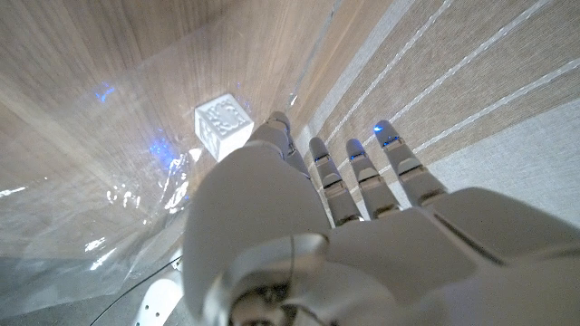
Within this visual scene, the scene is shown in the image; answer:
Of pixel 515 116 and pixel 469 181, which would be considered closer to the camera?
pixel 515 116

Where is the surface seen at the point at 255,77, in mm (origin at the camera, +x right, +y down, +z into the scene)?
(-52, -127, 291)

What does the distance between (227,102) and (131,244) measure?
0.400m

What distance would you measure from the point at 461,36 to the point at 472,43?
0.078ft

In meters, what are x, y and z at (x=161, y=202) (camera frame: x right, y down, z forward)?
(-0.248, 0.052, 0.385)

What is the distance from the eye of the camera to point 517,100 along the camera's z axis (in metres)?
0.386

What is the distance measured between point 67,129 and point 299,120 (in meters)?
0.588

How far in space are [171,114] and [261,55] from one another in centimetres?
12.9

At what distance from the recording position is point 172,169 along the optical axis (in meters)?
0.320

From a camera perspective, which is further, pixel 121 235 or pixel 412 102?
pixel 412 102

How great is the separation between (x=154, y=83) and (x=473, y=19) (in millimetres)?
533

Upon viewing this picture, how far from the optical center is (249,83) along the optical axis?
11.46 inches

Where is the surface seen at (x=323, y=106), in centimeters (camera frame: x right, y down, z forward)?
(12.0, -22.2, 72.9)

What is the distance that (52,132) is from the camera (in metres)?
0.148

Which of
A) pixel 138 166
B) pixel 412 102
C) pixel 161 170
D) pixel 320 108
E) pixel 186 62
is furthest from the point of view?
pixel 320 108

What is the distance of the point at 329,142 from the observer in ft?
2.640

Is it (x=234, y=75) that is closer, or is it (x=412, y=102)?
(x=234, y=75)

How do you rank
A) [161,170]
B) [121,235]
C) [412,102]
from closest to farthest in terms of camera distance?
[161,170] → [121,235] → [412,102]

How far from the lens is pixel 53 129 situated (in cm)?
14.7

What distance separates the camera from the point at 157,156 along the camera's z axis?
0.263 meters

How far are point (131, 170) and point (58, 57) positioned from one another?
6.08 inches

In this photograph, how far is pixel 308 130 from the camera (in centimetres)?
85.5

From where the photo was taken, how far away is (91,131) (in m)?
0.171
